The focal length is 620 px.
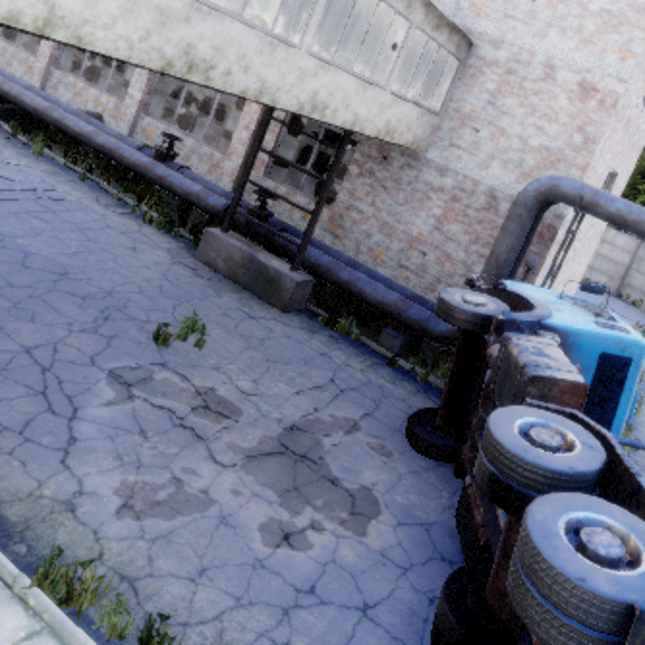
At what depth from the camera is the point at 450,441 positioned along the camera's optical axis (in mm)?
10865

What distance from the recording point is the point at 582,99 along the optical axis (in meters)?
13.3

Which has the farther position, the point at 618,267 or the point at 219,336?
the point at 618,267

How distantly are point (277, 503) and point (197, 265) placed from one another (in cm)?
806

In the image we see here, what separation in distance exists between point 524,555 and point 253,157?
12.0 m

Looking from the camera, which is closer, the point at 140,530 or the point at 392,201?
the point at 140,530

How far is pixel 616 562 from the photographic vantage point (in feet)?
15.9

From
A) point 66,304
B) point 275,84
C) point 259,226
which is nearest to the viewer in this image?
point 275,84

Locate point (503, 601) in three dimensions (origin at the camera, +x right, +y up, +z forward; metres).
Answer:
(1.98, -2.92, 6.91)

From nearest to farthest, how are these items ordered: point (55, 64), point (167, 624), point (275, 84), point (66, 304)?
point (167, 624)
point (275, 84)
point (66, 304)
point (55, 64)

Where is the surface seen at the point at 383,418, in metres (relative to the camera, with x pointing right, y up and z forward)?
(1.20, -1.67, 11.73)

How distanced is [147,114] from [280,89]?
12.1 metres

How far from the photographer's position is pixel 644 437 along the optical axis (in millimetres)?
15481

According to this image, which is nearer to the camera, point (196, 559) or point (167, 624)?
point (167, 624)

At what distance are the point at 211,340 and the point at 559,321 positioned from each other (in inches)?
247

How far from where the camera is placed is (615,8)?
497 inches

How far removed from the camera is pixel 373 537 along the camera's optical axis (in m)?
8.69

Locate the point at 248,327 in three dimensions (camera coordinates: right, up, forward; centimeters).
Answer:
(-141, 1, 1330)

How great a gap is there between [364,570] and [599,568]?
3903mm

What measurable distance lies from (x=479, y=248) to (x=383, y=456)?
687 centimetres

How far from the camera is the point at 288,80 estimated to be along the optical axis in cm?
990

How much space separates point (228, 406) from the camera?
405 inches

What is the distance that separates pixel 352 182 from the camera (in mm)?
16879
